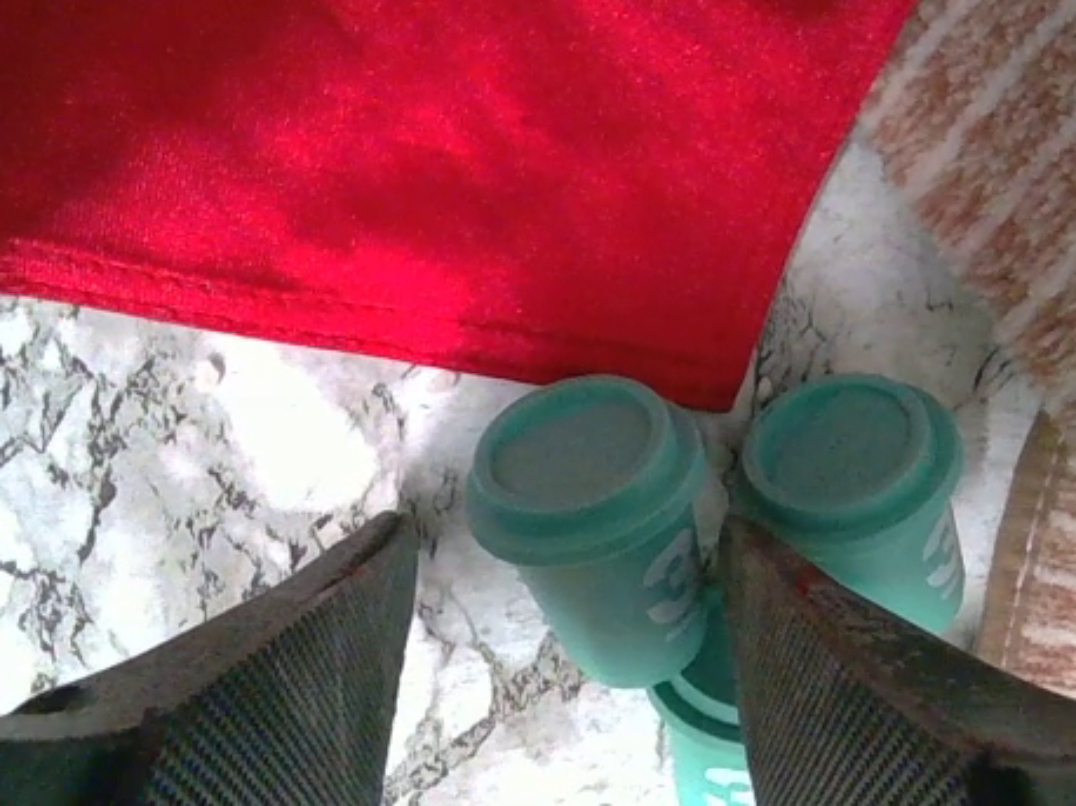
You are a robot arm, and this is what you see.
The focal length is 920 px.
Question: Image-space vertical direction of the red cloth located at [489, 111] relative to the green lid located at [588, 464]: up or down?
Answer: up

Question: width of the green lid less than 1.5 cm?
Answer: no

